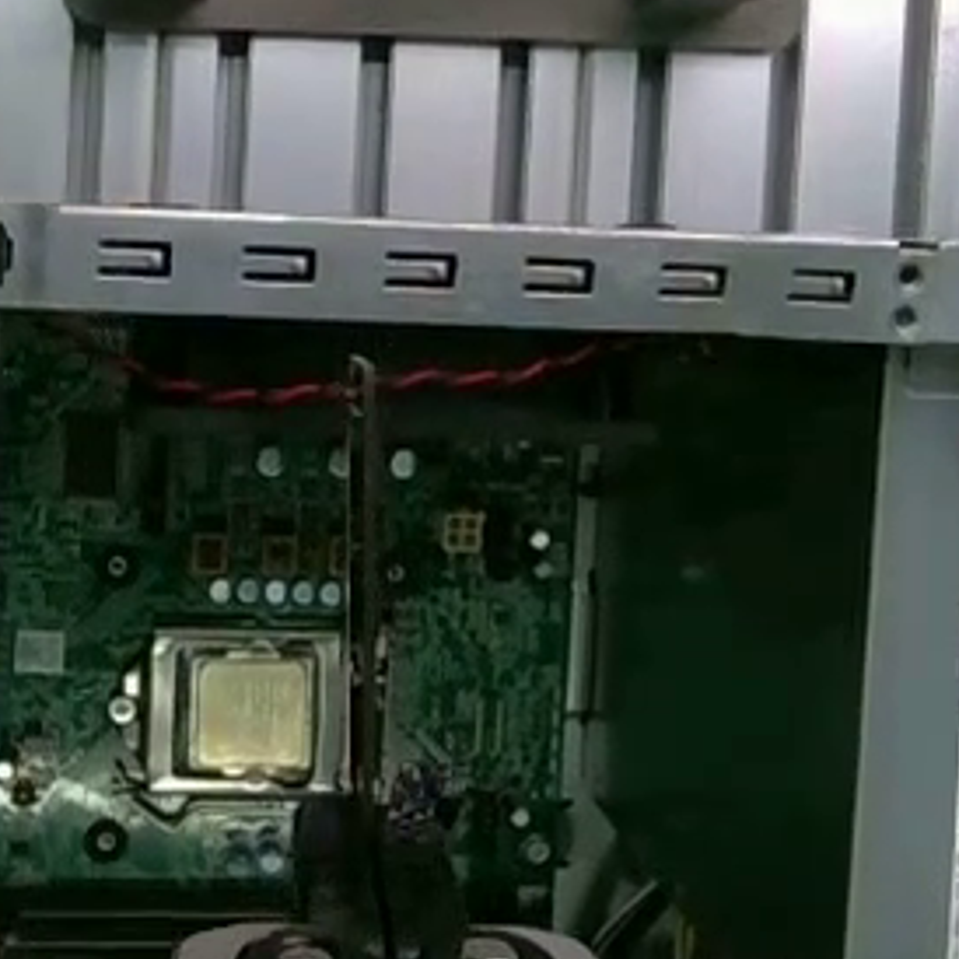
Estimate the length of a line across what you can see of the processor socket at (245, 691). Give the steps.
Physical size ~ 4.3 cm
Edges: (245, 635), (245, 792)
Apparent size = 792 - 635 = 157 px
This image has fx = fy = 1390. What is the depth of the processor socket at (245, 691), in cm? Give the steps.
Distance from the camera = focal length * physical size / apparent size = 1390 * 4.3 / 157 = 38.1 cm
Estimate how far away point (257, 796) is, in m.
0.373
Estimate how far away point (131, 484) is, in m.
0.369
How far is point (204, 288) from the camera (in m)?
0.212
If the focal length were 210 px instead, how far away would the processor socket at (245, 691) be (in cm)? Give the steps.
Distance from the camera = focal length * physical size / apparent size = 210 * 4.3 / 157 = 5.8 cm
